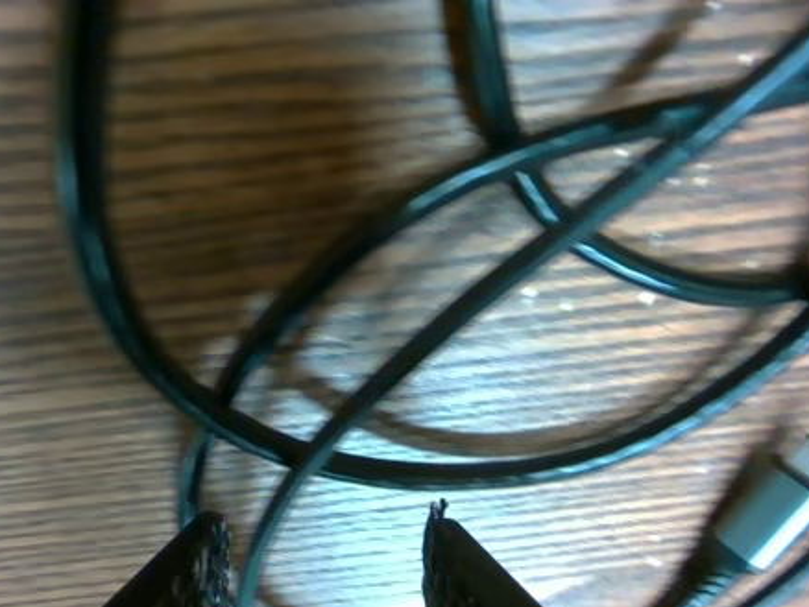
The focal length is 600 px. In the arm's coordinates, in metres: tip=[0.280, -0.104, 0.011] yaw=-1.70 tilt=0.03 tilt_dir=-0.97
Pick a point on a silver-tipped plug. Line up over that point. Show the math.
Silver-tipped plug: pixel (785, 499)
Going straight down, the gripper lands at: (327, 474)
Error right in the image: about 0.086 m
Error up in the image: about -0.005 m
Image right, in the arm's axes = (cos(yaw), sin(yaw)) = (cos(-1.70), sin(-1.70)) = (-0.129, -0.992)
Image up, in the arm's axes = (-sin(yaw), cos(yaw)) = (0.992, -0.129)
Move = error right * image right + error up * image up = 0.086 * (-0.129, -0.992) + (-0.005) * (0.992, -0.129) = (-0.016, -0.085) m
Target = tip + move = (0.280, -0.104) + (-0.016, -0.085) = (0.264, -0.189) m
Length of the move = sqrt((-0.016)^2 + (-0.085)^2) = 0.086 m
Already lined up (within 0.02 m)? 0.086 >= 0.02, so no
